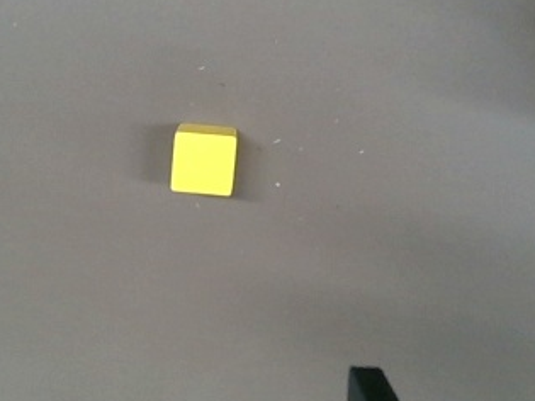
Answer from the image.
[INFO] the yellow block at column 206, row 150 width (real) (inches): 1.9
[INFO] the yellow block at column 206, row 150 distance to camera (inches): 20.6
